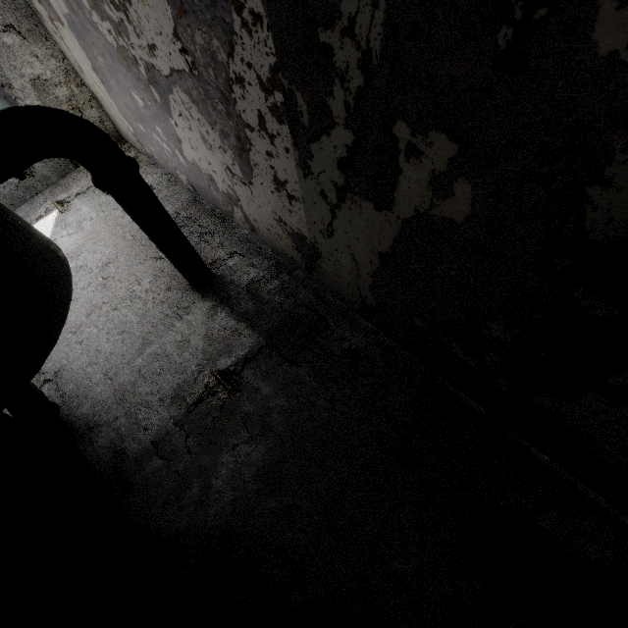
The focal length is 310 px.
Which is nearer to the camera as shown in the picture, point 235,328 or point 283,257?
point 235,328

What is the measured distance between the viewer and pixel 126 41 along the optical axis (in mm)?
5414

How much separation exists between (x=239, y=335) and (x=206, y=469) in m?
2.73

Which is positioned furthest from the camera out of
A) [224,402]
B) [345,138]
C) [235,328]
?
[235,328]

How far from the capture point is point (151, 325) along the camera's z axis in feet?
24.3

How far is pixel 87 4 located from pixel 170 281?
5161 millimetres

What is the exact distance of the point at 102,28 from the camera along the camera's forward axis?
5711 millimetres

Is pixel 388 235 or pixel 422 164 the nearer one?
pixel 422 164

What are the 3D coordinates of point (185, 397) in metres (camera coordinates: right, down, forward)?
(-2.68, 1.75, 6.57)

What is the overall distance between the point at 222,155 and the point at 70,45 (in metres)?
5.73

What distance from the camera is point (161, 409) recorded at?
6.52 metres

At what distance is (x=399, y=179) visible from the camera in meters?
3.27

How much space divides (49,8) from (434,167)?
31.3ft

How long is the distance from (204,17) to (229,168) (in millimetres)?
2685

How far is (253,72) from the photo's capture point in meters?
3.68

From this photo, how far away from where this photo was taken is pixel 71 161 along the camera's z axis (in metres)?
9.98

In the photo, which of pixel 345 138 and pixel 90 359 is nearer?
pixel 345 138

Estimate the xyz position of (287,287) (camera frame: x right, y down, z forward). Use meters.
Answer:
(-0.64, -0.62, 7.46)

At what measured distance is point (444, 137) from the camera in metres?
2.61

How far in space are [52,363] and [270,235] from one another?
582cm

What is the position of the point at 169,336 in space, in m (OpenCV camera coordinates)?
(-3.33, 0.51, 7.23)

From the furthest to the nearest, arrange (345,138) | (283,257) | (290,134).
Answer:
(283,257)
(290,134)
(345,138)

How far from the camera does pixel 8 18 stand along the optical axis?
7.44 m
